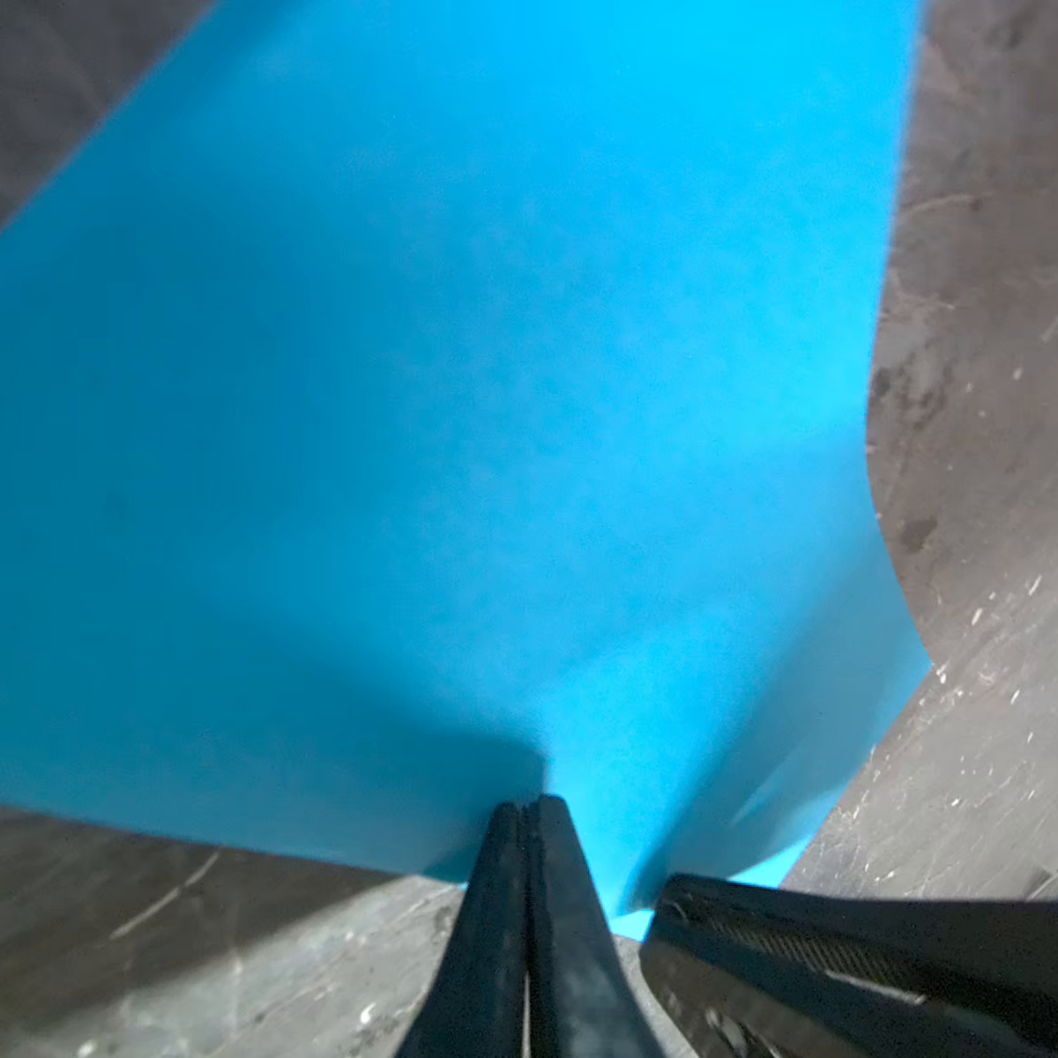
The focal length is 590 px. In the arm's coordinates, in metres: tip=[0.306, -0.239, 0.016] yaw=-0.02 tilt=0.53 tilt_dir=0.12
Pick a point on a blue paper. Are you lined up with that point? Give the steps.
Blue paper: pixel (339, 509)
Spot straight below the gripper: (506, 818)
Offset right in the picture: about -0.021 m
Offset up in the picture: about 0.058 m
Picture right, in the arm's axes = (cos(yaw), sin(yaw)) = (cos(-0.02), sin(-0.02)) = (1.000, -0.020)
Picture up, in the arm's axes = (-sin(yaw), cos(yaw)) = (0.020, 1.000)
Move = offset right * picture right + offset up * picture up = -0.021 * (1.000, -0.020) + 0.058 * (0.020, 1.000) = (-0.020, 0.058) m
Target = tip + move = (0.306, -0.239) + (-0.020, 0.058) = (0.286, -0.181) m
Distance to move = sqrt((-0.020)^2 + 0.058^2) = 0.061 m
Lined up (within 0.02 m)? 0.061 >= 0.02, so no
